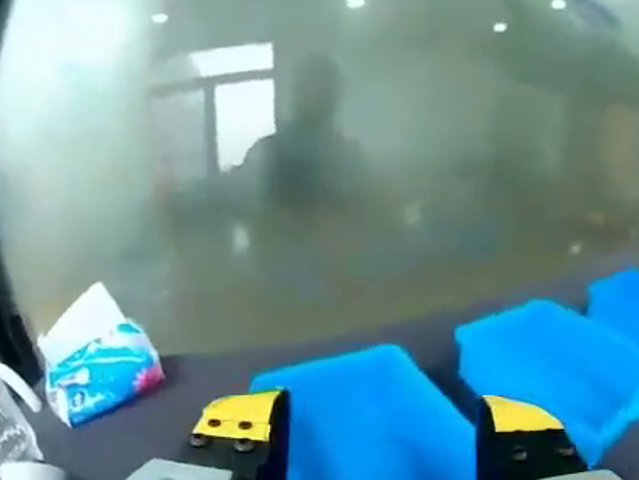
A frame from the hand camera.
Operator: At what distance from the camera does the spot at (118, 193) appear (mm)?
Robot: about 319 millimeters
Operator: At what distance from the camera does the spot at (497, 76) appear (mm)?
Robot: about 354 millimeters
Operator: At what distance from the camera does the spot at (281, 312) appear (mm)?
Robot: about 384 millimeters
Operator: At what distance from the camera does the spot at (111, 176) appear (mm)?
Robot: about 314 millimeters
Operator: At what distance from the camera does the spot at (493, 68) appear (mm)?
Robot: about 351 millimeters
